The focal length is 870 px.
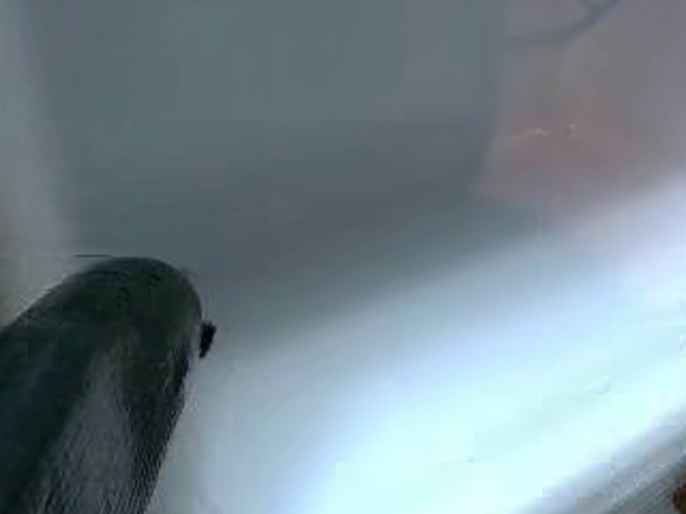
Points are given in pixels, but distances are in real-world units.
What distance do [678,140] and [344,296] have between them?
209 mm

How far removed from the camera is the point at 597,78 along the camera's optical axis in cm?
47.7

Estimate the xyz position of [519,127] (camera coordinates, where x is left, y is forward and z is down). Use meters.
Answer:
(-0.104, 0.499, -0.076)

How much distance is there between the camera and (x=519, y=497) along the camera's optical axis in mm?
297

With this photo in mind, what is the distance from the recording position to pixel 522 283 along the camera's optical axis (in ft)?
1.289

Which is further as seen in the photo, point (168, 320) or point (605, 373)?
point (605, 373)

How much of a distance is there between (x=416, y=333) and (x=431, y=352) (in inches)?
0.49

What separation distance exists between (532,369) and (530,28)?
22.3 centimetres

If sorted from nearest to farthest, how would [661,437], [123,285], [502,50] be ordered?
1. [123,285]
2. [661,437]
3. [502,50]

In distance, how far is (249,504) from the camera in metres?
0.286

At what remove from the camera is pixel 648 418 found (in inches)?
12.91

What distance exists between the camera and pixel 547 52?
19.14 inches

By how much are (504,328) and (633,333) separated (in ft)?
0.183

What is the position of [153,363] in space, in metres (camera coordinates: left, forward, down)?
(0.019, 0.088, 0.010)

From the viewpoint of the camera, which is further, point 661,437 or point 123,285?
point 661,437

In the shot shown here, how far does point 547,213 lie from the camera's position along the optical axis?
1.450 feet

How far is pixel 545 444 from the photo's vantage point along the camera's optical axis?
31.5 cm

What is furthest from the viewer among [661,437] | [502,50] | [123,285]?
[502,50]

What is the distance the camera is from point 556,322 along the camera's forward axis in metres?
0.371

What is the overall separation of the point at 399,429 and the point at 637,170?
239 millimetres

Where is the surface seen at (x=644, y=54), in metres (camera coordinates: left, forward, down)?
(-0.162, 0.448, -0.109)
